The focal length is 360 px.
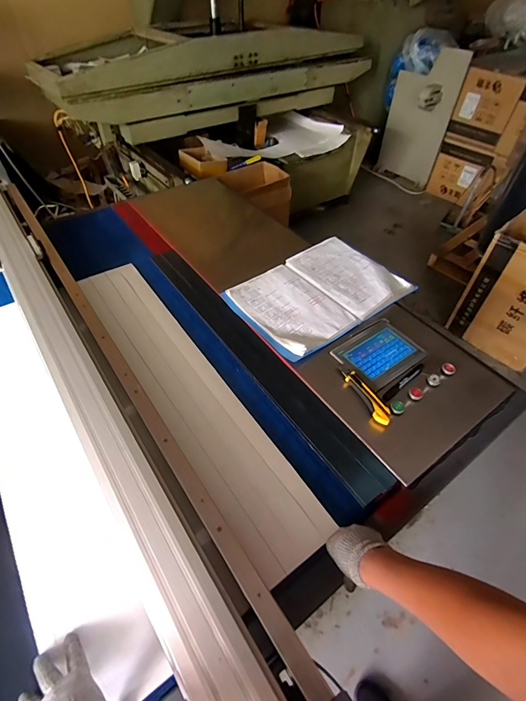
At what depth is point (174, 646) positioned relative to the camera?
41.7cm

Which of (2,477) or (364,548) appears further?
(2,477)

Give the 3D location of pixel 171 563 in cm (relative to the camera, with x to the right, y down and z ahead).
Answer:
(-12.1, 28.3, 47.3)

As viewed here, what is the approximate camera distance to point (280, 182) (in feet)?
6.613

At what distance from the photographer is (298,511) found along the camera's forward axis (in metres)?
0.615

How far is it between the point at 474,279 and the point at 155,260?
1.495m

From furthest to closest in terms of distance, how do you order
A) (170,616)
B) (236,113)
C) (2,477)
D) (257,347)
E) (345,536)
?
(236,113) → (257,347) → (2,477) → (345,536) → (170,616)

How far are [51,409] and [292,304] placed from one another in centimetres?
62.2

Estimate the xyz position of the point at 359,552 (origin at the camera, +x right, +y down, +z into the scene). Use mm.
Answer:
(134, 280, 491)

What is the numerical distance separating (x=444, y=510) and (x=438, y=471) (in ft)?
2.603

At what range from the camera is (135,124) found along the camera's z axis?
1.954m

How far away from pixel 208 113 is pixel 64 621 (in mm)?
2467

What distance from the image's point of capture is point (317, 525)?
59.8 cm

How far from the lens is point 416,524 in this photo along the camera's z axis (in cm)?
127.9

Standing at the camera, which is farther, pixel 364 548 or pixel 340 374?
pixel 340 374

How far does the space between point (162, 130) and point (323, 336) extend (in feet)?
6.065

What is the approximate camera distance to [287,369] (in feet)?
2.702

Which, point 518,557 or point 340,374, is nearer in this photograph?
point 340,374

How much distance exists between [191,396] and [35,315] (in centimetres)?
38.5

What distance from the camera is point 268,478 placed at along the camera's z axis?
649mm

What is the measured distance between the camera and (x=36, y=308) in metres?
0.788

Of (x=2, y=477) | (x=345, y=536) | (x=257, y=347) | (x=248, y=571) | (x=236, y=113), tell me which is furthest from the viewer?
(x=236, y=113)

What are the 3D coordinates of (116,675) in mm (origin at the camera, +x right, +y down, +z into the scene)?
(-197, 437, 477)
